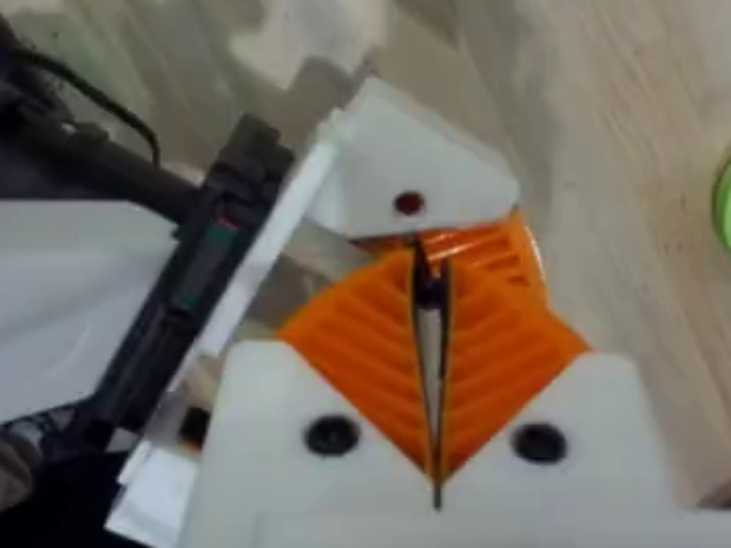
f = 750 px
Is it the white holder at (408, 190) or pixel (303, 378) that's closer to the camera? pixel (303, 378)
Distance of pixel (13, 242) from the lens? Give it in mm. 168 millimeters
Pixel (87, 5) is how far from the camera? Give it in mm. 370 millimeters
